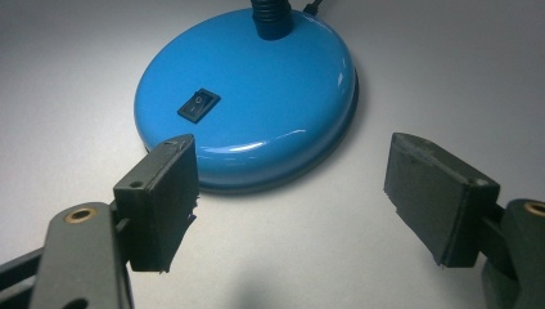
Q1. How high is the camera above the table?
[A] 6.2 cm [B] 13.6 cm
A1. B

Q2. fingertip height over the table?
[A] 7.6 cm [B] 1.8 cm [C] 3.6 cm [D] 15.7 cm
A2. C

